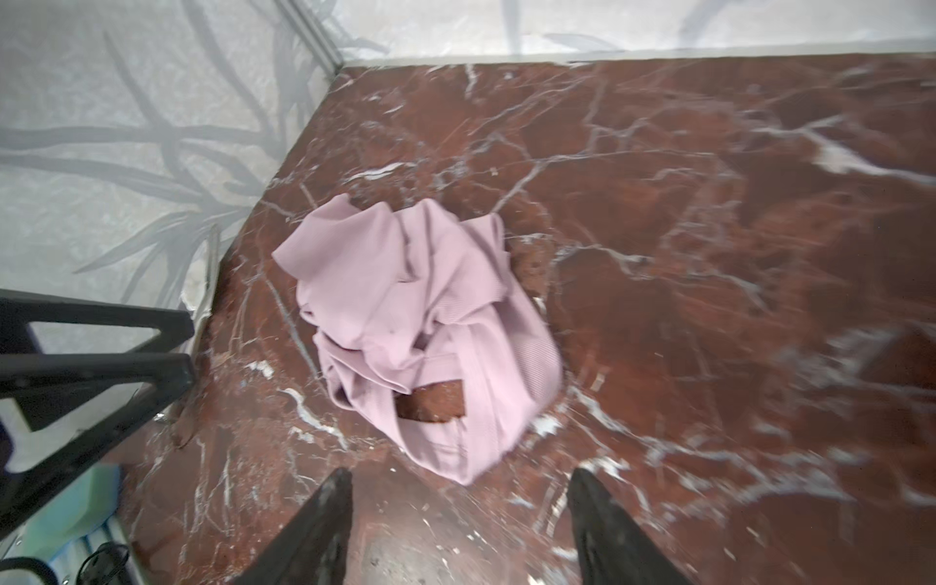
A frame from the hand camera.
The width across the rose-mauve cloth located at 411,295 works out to 204 millimeters.
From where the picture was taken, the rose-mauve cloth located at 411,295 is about 296 millimeters away.
